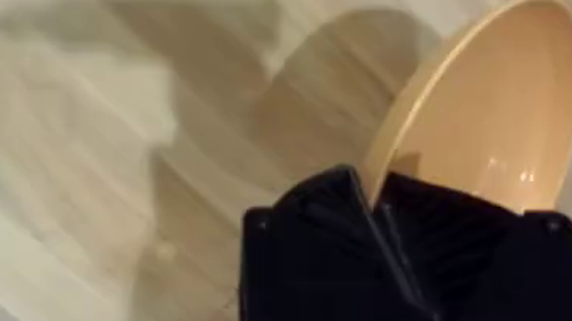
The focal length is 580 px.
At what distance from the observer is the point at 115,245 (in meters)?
0.375

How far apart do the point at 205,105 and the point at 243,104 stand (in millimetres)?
26

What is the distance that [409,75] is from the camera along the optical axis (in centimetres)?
41.5

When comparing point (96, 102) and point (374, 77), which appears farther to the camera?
point (374, 77)

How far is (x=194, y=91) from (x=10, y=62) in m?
0.118

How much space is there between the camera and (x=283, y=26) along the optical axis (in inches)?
15.30

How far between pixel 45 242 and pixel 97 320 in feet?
0.206

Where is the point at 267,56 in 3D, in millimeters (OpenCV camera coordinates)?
(-13, -70, 389)

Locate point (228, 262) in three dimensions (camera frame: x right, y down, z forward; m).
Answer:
(-0.040, 0.070, 0.395)

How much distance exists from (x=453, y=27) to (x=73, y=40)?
0.261 m

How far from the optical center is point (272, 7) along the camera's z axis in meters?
0.385

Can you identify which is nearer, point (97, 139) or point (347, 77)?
point (97, 139)

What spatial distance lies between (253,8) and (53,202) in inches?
7.21

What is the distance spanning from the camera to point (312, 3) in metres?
0.392

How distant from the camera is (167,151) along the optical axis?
37.8 cm

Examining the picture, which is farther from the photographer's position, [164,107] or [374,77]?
[374,77]

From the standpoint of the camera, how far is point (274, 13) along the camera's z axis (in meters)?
0.386

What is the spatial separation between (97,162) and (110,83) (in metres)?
0.052

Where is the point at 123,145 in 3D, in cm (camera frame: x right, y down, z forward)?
(-10.7, -1.0, 37.1)

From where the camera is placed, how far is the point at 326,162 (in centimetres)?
40.5

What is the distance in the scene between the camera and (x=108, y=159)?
0.369m
